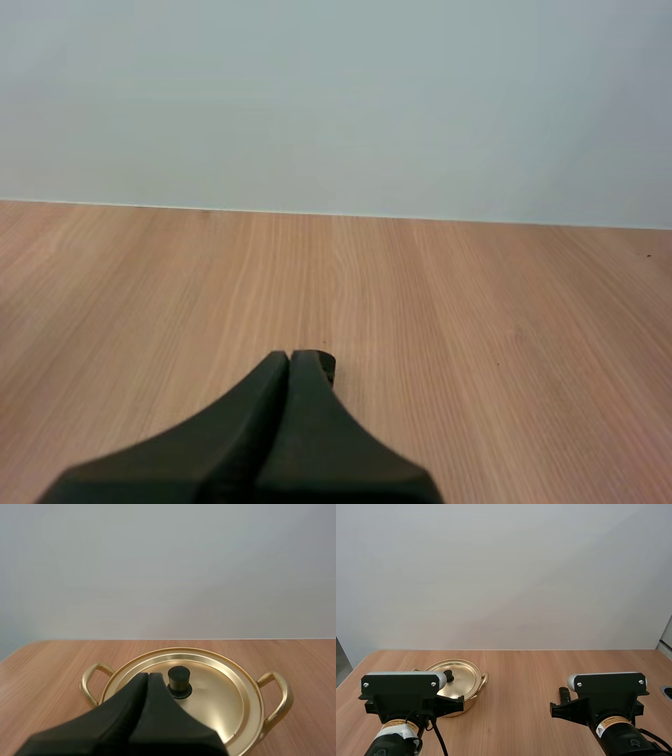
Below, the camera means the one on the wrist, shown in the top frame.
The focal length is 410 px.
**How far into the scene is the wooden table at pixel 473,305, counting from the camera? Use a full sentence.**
From where the picture was taken, the wooden table at pixel 473,305 is about 33.3 centimetres away.

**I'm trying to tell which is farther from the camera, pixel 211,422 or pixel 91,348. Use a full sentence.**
Of pixel 211,422 and pixel 91,348, the one farther from the camera is pixel 91,348.

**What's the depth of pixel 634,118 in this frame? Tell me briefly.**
The camera sees pixel 634,118 at a depth of 37.8 centimetres.

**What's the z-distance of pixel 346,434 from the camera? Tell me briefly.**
Pixel 346,434 appears at a camera distance of 6.9 centimetres.

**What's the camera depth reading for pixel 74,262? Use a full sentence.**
From the viewpoint of this photo, pixel 74,262 is 34.5 centimetres away.

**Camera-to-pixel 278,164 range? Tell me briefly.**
From the lens, pixel 278,164 is about 39.8 centimetres away.

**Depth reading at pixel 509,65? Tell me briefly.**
Pixel 509,65 is at a depth of 34.7 centimetres.

